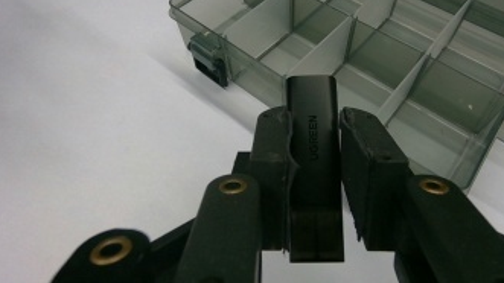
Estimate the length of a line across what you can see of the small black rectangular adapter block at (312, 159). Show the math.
True span ≈ 5.0 cm
Opposite edges: (309, 75), (317, 260)
Apparent span = √((317 − 309)² + (260 − 75)²) = 185 px
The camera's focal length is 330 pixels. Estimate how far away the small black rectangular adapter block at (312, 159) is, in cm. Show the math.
Distance from the camera = focal length × true span ÷ apparent span = 330 × 5.0 ÷ 185 = 8.9 cm
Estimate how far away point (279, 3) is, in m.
0.214
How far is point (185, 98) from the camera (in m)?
0.216
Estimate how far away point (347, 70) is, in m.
0.227
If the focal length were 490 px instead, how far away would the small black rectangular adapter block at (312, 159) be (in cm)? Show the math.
Distance from the camera = focal length × true span ÷ apparent span = 490 × 5.0 ÷ 185 = 13.2 cm
